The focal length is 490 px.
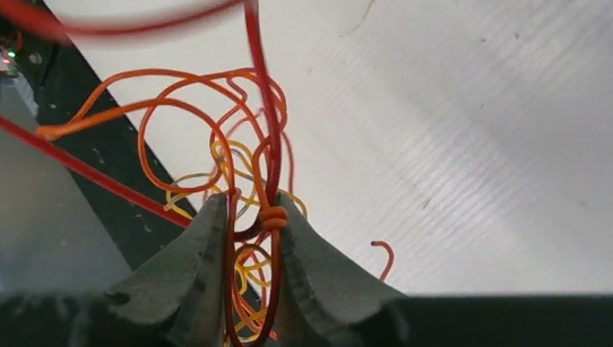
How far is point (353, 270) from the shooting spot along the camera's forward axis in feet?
0.298

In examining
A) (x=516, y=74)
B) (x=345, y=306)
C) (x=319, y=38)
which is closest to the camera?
(x=345, y=306)

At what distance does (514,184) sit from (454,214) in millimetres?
39

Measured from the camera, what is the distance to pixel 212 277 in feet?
0.289

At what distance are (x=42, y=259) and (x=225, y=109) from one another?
1.359 ft

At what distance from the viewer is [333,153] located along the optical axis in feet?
1.119

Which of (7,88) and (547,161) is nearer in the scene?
(547,161)

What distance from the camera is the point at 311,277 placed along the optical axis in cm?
8.5

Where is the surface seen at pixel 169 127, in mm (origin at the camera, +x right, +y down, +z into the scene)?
(-124, -42, 427)

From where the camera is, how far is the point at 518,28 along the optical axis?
10.32 inches

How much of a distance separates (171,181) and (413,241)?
0.229 meters

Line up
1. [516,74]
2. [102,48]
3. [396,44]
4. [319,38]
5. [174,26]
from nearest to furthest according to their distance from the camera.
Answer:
[516,74]
[396,44]
[319,38]
[174,26]
[102,48]

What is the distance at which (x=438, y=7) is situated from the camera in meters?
0.281

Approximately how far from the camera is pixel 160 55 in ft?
1.358

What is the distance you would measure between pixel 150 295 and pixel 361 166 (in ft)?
0.869

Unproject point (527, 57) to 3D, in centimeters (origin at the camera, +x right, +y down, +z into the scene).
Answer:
(11.4, -6.1, 26.3)

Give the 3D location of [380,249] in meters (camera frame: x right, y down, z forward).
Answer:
(0.048, 0.050, 0.338)

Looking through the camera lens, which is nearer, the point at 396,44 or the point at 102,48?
the point at 396,44

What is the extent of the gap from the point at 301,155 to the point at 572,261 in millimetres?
175

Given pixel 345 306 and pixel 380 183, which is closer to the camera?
pixel 345 306

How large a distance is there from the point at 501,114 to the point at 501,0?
0.061 metres

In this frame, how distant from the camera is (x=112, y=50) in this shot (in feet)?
1.471

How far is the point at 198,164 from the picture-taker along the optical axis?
41.6cm
